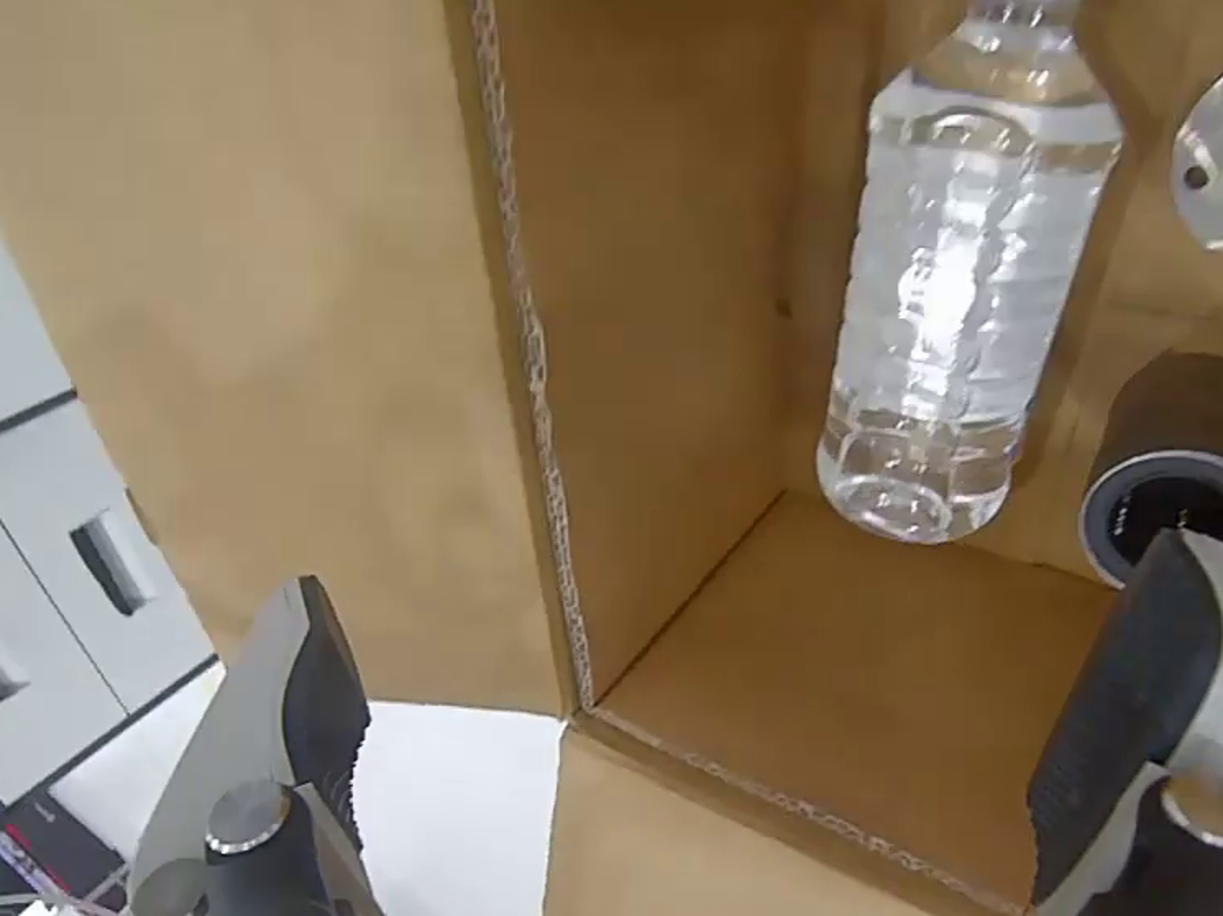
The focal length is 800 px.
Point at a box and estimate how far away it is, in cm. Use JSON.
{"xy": [424, 196], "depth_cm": 17.4}
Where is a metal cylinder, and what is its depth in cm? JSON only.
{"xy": [1190, 437], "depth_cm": 21.6}
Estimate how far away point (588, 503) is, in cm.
24.1
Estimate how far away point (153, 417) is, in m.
0.233
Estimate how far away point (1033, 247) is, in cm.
22.8
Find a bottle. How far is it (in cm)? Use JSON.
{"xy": [993, 141], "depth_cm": 21.5}
